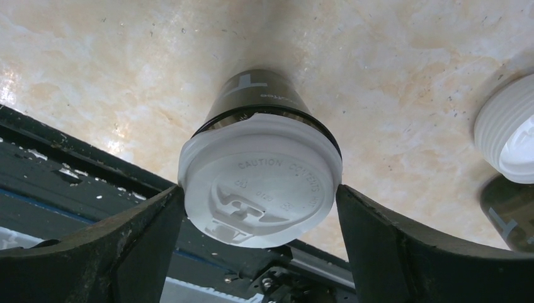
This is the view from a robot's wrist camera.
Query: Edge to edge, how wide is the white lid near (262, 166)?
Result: About 81 mm across.
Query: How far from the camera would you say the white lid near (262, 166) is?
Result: I'd say 122 mm.
